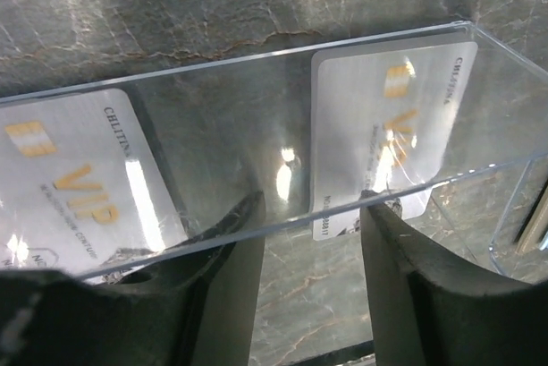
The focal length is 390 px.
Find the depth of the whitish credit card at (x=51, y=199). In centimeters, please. 11.8 cm
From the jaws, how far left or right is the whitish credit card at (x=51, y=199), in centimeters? Left by 8.0 cm
